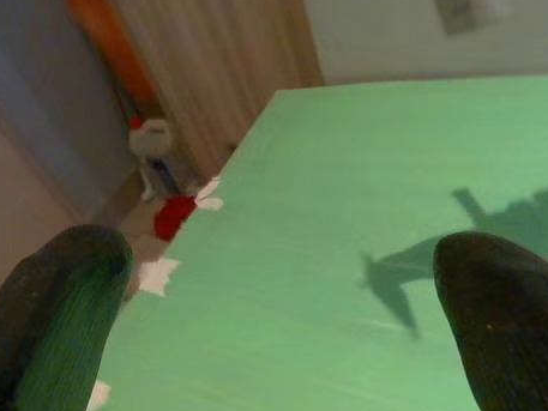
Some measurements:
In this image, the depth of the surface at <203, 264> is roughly 20 inches.
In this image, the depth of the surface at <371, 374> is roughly 14 inches.
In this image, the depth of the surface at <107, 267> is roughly 3 inches.
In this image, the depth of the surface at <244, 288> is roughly 18 inches.
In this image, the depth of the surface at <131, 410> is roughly 16 inches.
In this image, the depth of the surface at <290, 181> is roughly 22 inches.
